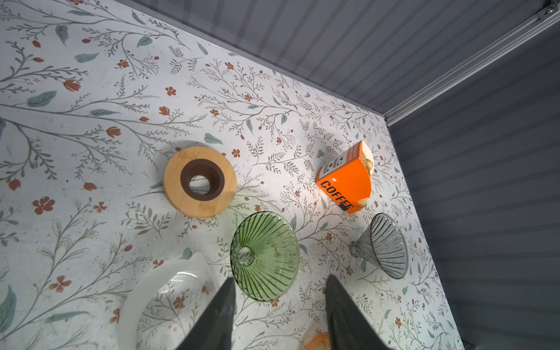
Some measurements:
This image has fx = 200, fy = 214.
To drag the grey dripper away from the centre of the photo, which way should it be pulled, right or left?
Answer:
right
Would someone who claims the coffee filters lies right of the image centre be mistaken?
Answer:
no
